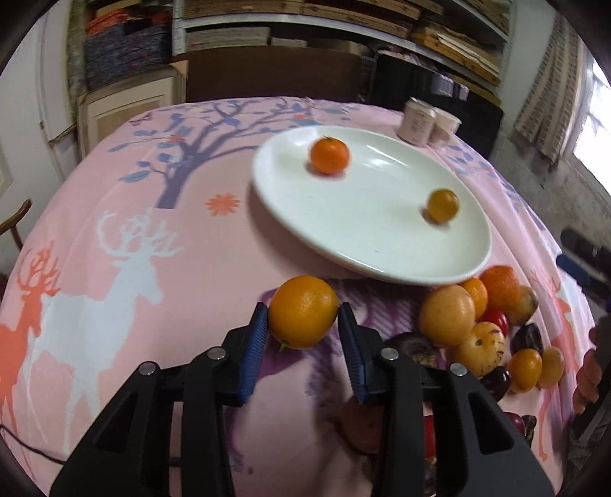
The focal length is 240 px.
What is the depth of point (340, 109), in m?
0.455
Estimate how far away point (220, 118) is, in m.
0.358
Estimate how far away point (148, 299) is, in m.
0.140
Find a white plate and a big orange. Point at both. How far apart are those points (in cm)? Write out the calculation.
White plate: pixel (367, 245), depth ~ 18.7 cm
Big orange: pixel (304, 312), depth ~ 10.7 cm
Offset across the image ~ 6.2 cm
Depth offset = 18.7 - 10.7 = 8.0 cm
Distance = sqrt(offset across the image**2 + depth offset**2) = sqrt(6.2**2 + 8.0**2) = 10.1 cm
